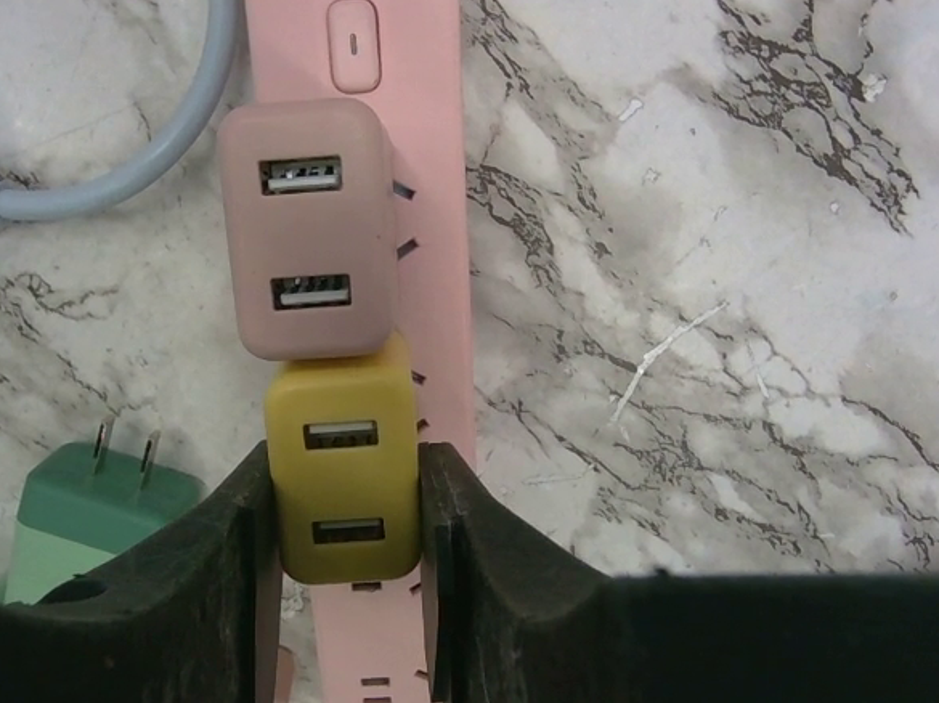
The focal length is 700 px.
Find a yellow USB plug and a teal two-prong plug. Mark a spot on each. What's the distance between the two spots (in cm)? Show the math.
Yellow USB plug: pixel (339, 402), depth ≈ 11.7 cm
Teal two-prong plug: pixel (101, 498), depth ≈ 17.6 cm
Offset across the image ≈ 7.0 cm
Depth offset = 17.6 − 11.7 = 5.9 cm
Straight-line distance = √(offset across the image² + depth offset²) = √(7.0² + 5.9²) = 9.2 cm
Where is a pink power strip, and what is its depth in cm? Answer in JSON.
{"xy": [352, 34], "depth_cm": 14.1}
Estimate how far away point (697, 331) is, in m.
0.186
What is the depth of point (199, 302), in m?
0.186
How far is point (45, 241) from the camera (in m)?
0.182
